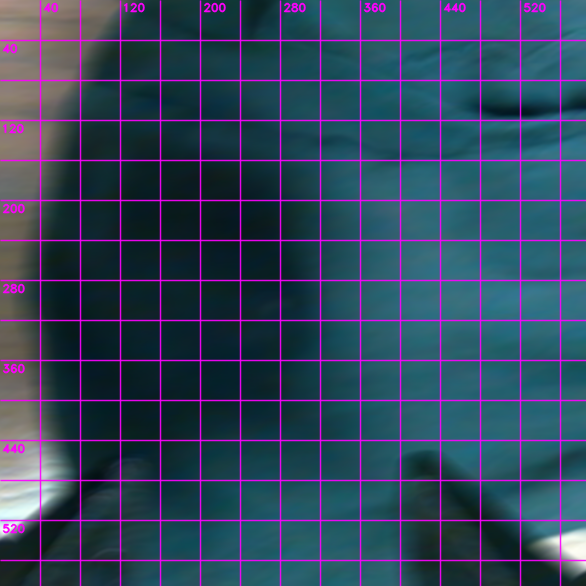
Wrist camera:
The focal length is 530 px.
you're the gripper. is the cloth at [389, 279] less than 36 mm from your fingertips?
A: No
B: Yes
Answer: A
